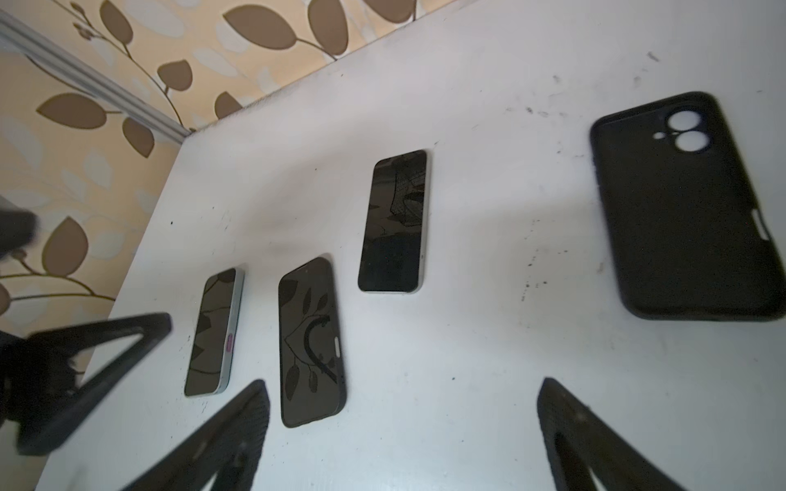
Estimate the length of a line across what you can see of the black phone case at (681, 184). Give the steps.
Real size ≈ 15.3 cm
Edges: (664, 99), (709, 319)
Size in pixels = sqrt((709 - 664)^2 + (319 - 99)^2) = 225 px
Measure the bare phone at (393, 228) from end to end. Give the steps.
Real size ≈ 14.5 cm
Edges: (389, 292), (398, 156)
Size in pixels = sqrt((398 - 389)^2 + (292 - 156)^2) = 136 px
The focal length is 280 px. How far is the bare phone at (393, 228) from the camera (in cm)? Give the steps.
Depth = focal length * real size / size in pixels = 280 * 14.5 / 136 = 29.9 cm
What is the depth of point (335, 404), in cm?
24.7
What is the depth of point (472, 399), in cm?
20.7
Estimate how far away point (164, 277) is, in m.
0.495
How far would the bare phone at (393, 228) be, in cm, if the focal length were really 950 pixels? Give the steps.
Depth = focal length * real size / size in pixels = 950 * 14.5 / 136 = 101.3 cm
